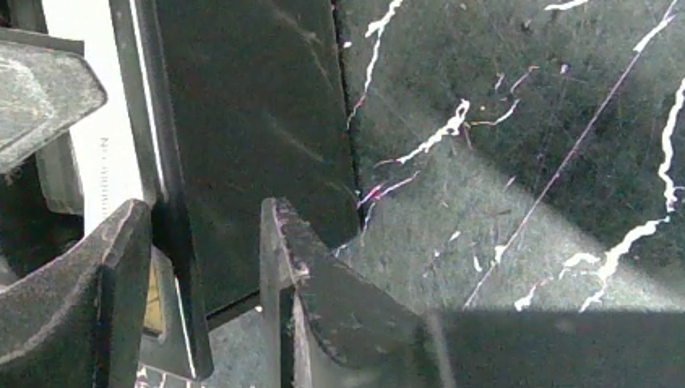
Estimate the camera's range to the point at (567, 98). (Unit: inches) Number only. 6.7
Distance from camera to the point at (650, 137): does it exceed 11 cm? yes
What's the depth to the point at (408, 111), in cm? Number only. 19.6
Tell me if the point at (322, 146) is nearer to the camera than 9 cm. no
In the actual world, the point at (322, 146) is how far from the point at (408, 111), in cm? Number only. 2.5
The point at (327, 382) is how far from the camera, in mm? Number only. 66
